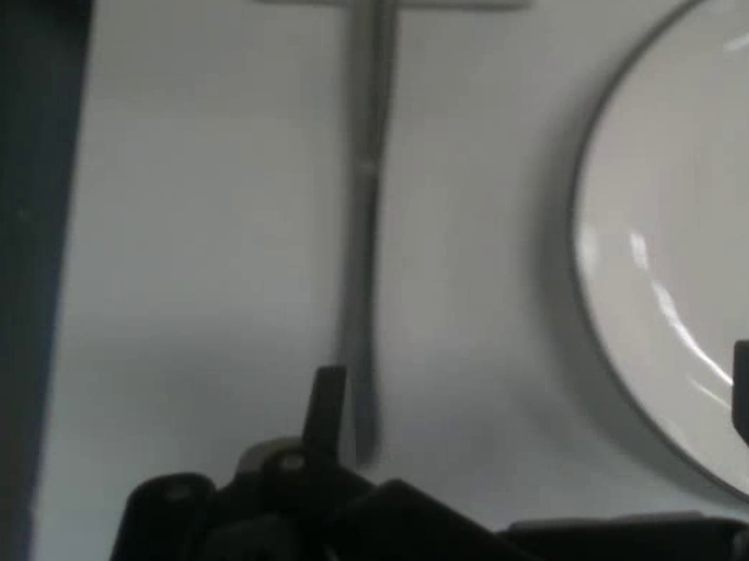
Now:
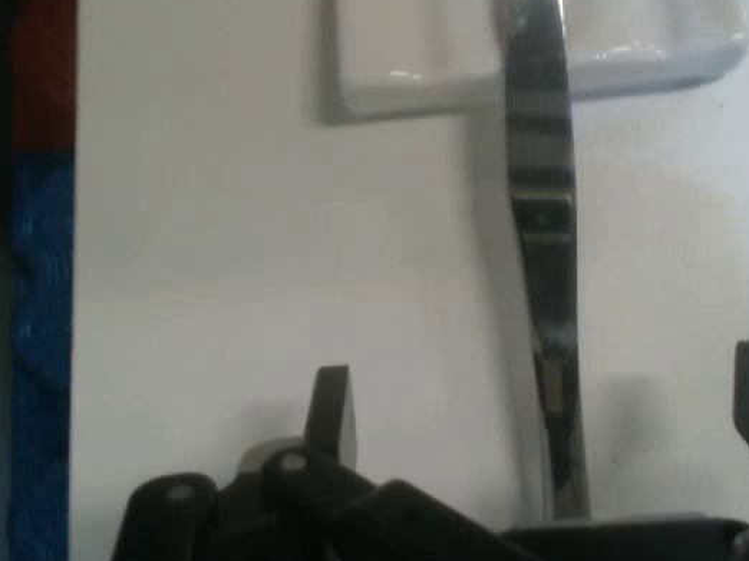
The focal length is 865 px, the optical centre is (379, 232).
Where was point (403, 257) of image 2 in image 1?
[290, 101]
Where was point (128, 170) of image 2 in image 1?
[124, 14]
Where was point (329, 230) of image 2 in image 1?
[245, 75]
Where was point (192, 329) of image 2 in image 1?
[150, 128]
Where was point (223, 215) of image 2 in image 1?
[179, 55]
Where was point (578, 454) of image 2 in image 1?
[373, 249]
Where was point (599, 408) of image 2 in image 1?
[396, 223]
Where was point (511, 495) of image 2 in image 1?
[330, 270]
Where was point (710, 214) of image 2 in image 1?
[498, 102]
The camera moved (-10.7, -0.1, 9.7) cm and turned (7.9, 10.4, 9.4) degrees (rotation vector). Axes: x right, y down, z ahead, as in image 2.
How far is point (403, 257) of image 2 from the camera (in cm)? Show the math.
Same point in image 1: (290, 101)
Lens distortion: small
Without the rotation = (290, 101) rotated by (-7.9, -10.4, -9.4) degrees = (118, 248)
Parallax in x = 118 − 403 = -285 px
Pixels from centre = 118 − 379 = -261 px
Depth = (focal length × move right − pixels from centre × move ahead) ÷ parallax = (865 × (-10.7) − (-261) × 9.7) ÷ (-285) = (-9255.5 − (-2531.7)) ÷ (-285) = -6723.8 ÷ (-285) = 23.6 cm
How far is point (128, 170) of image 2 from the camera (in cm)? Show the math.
Same point in image 1: (124, 14)
Lens distortion: small
Without the rotation = (124, 14) rotated by (-7.9, -10.4, -9.4) degrees = (-75, 185)
Parallax in x = -75 − 128 = -203 px
Pixels from centre = -75 − 379 = -454 px
Depth = (focal length × move right − pixels from centre × move ahead) ÷ parallax = (865 × (-10.7) − (-454) × 9.7) ÷ (-203) = (-9255.5 − (-4403.8)) ÷ (-203) = -4851.7 ÷ (-203) = 23.9 cm
